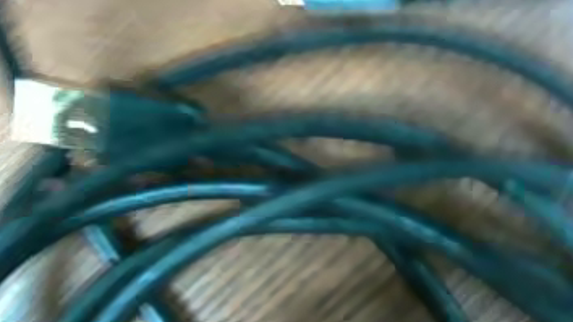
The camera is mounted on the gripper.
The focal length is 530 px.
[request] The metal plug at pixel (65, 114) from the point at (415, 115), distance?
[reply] Approximately 0.075m.
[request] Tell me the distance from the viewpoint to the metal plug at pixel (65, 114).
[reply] Estimated at 0.095m.
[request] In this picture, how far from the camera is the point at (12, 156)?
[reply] About 0.119m from the camera.
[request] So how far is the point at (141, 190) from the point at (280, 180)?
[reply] Roughly 0.030m in a straight line.
